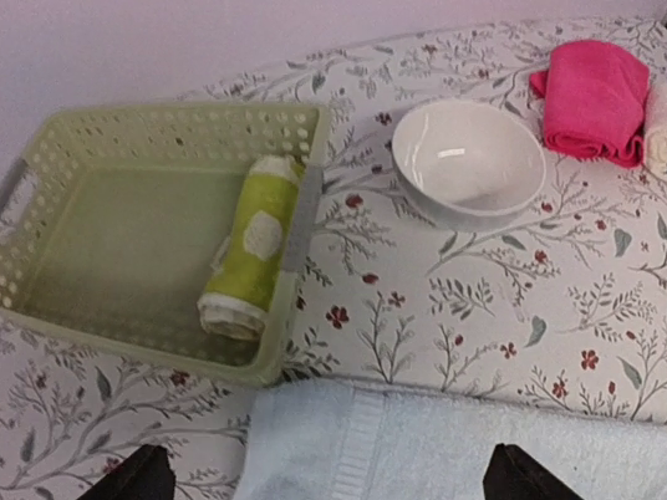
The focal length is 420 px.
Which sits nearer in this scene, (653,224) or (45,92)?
(653,224)

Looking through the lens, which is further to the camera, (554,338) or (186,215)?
(186,215)

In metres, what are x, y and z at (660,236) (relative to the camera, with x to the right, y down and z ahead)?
(0.310, -0.014, 0.321)

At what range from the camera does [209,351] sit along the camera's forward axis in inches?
11.69

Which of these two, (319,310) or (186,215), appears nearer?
(319,310)

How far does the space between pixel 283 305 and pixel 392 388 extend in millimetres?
106

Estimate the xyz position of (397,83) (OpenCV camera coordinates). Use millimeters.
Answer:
(70, -182, 437)

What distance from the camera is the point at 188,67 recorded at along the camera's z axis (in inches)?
17.21

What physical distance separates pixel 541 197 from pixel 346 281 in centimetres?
19.5

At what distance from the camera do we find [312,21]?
1.439ft

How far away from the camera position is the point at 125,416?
0.278 meters

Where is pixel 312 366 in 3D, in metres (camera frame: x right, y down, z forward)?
(-0.014, 0.082, 0.292)

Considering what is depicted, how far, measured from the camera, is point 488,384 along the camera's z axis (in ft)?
0.902

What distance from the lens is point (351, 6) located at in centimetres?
43.5

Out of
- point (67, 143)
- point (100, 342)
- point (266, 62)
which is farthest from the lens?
point (266, 62)

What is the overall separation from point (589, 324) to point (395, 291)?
0.159 metres

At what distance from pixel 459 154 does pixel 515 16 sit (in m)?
0.328

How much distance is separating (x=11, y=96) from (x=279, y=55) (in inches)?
12.69

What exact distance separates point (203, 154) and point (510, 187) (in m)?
0.268

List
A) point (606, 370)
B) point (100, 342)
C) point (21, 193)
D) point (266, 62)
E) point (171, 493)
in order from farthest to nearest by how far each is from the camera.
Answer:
point (266, 62), point (21, 193), point (606, 370), point (100, 342), point (171, 493)

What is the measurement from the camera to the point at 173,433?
0.889ft

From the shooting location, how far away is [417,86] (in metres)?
0.434

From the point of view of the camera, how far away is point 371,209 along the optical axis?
1.166 feet
